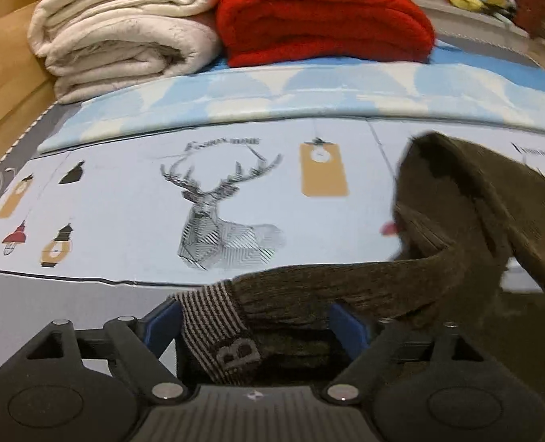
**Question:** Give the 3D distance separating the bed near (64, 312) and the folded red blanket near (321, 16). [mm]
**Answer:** My estimate is 790 mm.

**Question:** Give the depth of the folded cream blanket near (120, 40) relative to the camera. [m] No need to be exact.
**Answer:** The camera is 0.62 m from the folded cream blanket near (120, 40).

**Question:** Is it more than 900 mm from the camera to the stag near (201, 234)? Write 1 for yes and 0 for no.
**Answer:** 0

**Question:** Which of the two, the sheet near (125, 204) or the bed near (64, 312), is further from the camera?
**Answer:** My answer is the sheet.

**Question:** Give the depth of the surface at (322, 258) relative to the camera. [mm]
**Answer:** Looks like 331 mm.

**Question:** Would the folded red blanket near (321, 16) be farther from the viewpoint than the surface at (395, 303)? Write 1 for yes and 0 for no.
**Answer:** 1

